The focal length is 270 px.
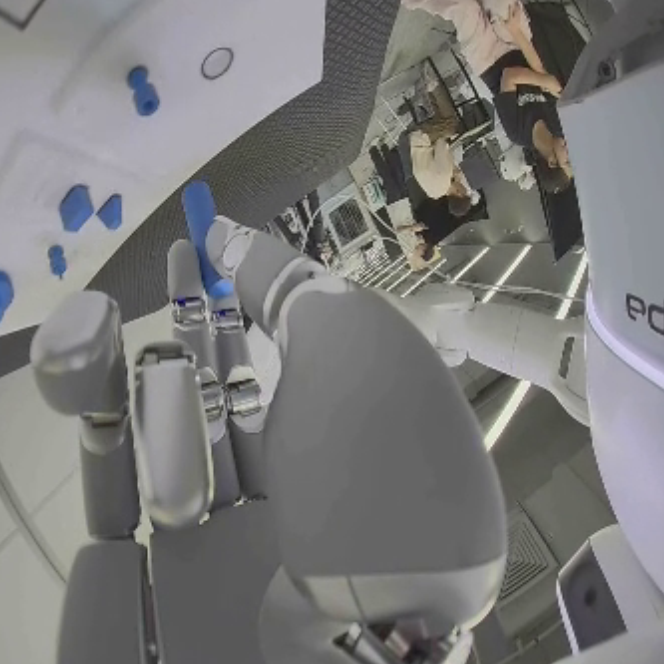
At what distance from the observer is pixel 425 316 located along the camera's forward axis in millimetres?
451

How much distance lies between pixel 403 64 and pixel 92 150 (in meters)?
2.156

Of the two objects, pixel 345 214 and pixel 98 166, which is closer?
pixel 98 166

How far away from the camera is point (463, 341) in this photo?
43.3cm

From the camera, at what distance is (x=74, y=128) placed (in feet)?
0.279

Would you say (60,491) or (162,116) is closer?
(162,116)

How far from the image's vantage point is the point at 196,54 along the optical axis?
4.33 inches

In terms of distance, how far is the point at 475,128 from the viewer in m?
1.823

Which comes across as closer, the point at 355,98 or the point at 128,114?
the point at 128,114

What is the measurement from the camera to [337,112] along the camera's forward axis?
31.8 centimetres

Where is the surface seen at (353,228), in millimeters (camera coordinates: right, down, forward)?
(235, -835, 2652)

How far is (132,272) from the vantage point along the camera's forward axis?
0.316 m

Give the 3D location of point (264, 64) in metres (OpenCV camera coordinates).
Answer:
(-0.043, -0.158, 0.156)

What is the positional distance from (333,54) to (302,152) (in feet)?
0.599

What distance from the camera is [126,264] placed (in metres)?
0.283

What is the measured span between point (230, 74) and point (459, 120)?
2.264 meters

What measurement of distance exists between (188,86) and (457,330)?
1.467ft
